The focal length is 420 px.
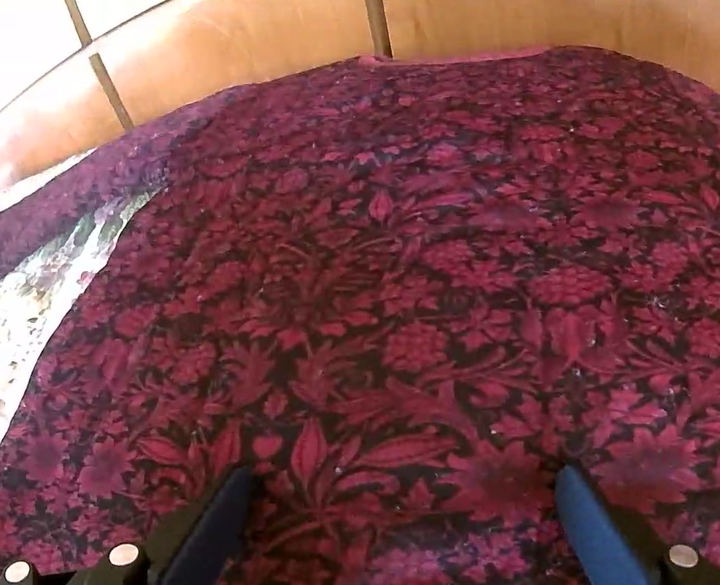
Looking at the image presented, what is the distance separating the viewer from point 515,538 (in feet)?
0.28

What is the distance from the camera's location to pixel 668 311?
114mm

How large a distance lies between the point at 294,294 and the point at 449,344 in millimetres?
63

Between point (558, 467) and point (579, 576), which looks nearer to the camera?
point (579, 576)

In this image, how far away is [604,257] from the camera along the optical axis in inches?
5.34

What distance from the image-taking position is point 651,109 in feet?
0.67

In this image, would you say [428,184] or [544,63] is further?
[544,63]

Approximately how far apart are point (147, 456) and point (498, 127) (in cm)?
22.4

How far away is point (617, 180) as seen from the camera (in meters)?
0.17

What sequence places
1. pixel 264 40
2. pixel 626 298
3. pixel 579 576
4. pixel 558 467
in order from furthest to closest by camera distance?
pixel 264 40 → pixel 626 298 → pixel 558 467 → pixel 579 576

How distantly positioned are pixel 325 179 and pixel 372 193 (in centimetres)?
3.3

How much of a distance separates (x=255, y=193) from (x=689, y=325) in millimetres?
210

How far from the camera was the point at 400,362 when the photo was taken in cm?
12.7

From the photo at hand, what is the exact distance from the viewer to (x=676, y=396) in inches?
3.70

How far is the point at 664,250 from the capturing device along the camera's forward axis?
131 millimetres

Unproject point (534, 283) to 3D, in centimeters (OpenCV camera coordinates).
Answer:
(5.9, -0.4, 13.4)

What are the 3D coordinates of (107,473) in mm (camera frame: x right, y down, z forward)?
(-95, 62, 123)

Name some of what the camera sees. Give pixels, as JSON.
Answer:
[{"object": "headboard", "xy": [235, 0]}]
